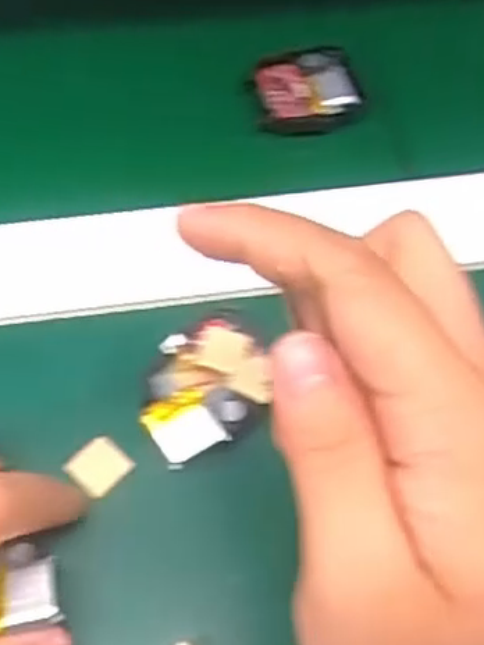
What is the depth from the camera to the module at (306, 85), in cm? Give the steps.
Edges: (252, 91), (362, 91)
Physical span across the line of sight ≈ 4.5 cm
Span in pixels = 362 - 252 = 110 px
Focal length ≈ 890 px
Distance = focal length * physical span / span in pixels = 890 * 4.5 / 110 = 36.4 cm
